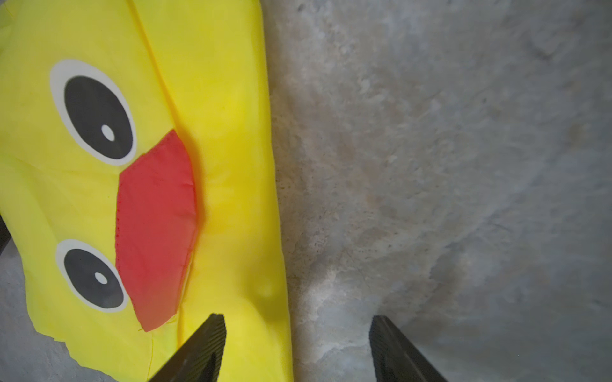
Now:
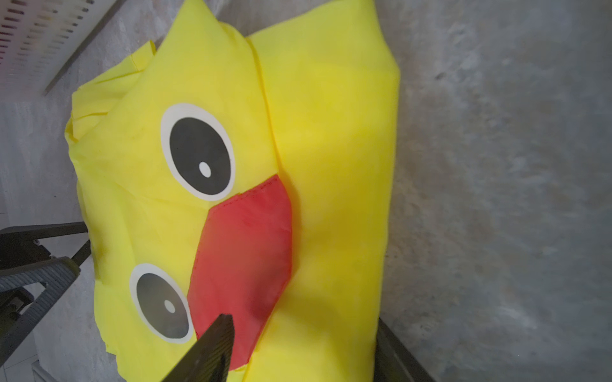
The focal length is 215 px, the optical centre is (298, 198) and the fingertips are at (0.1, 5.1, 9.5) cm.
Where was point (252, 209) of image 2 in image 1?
[157, 168]
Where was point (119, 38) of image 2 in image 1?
out of view
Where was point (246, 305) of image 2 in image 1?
[168, 262]
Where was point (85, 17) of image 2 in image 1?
out of view
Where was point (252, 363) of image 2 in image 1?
[184, 314]
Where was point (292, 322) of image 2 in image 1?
[211, 265]
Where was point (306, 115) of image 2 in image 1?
[190, 56]
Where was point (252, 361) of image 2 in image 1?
[183, 311]
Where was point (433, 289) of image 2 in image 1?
[319, 209]
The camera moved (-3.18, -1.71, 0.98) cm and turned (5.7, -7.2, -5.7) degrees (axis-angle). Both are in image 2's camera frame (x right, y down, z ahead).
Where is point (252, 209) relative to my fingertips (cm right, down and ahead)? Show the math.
In image 1: (157, 168)
Lens distortion: small
With the camera's turn undone = (157, 168) rotated by (-5.7, 7.2, 5.7) degrees = (196, 179)
Parallax in x = 196 - 252 = -56 px
Pixels from centre = 196 - 298 = -102 px
Depth = (focal length * move right - pixels from centre * move ahead) / parallax = (215 * (-3.18) - (-102) * 0.98) / (-56) = (-683.7 - (-99.96)) / (-56) = -583.74 / (-56) = 10.4 cm
Right of the camera = (x - centre x) * depth / focal length = (252 - 298) * 10.4 / 215 = -2.2 cm
Down from the camera = (y - centre y) * depth / focal length = (209 - 198) * 10.4 / 215 = 0.5 cm
From the fingertips = (right, down, depth) - fingertips = (-2.2, 0.5, 10.4) - (0.1, 5.1, 9.5) = (-2.3, -4.6, 0.9) cm
If I closed now, would that point be between the fingertips? no
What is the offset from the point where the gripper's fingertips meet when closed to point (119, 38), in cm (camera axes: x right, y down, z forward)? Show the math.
In image 1: out of view, so can't triangulate
Depth by eye ~ 16.9 cm
Right of the camera ~ -14.1 cm
Down from the camera ~ -11.8 cm
From the fingertips = (right, down, depth) - fingertips = (-14.1, -11.8, 16.9) - (0.1, 5.1, 9.5) = (-14.2, -16.9, 7.4) cm
If I closed now, would that point be between the fingertips? no
